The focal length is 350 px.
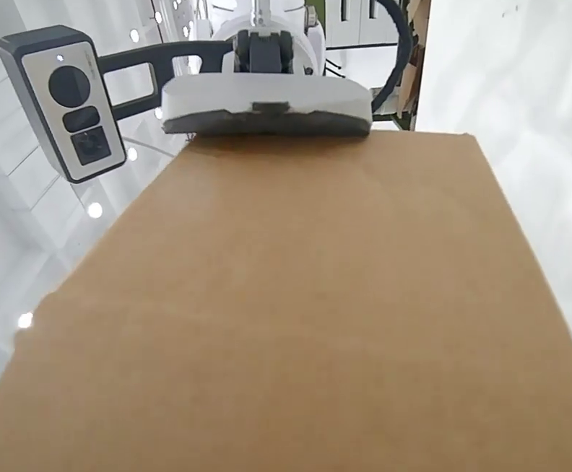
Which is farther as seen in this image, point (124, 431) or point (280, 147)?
point (280, 147)

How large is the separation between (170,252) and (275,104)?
50 millimetres

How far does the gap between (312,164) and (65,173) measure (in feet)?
0.50

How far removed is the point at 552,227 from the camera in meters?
0.28

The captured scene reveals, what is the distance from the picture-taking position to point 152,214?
0.07 metres

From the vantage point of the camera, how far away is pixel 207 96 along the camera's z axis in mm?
95

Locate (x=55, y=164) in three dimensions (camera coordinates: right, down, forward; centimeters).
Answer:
(-11.8, -3.7, 17.8)

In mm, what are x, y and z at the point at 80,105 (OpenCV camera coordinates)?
(-99, -63, 167)

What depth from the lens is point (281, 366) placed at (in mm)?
45

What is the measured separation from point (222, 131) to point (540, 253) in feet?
1.05

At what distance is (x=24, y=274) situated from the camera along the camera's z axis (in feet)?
11.89

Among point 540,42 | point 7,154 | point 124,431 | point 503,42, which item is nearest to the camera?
point 124,431

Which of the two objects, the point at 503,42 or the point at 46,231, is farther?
the point at 46,231

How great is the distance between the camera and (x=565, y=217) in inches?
10.18

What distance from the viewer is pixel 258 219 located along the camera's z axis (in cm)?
6.9

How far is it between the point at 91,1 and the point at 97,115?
224.55 inches

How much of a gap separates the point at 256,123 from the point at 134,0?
21.732ft

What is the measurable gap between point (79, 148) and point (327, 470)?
189 millimetres

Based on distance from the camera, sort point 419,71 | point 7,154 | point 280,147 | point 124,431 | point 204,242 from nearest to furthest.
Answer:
point 124,431 < point 204,242 < point 280,147 < point 419,71 < point 7,154

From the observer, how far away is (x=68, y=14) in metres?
4.05

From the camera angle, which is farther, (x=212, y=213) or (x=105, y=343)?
(x=212, y=213)

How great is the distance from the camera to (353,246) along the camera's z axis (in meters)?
0.06

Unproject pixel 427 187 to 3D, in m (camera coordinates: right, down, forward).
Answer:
(0.032, -0.011, 0.076)
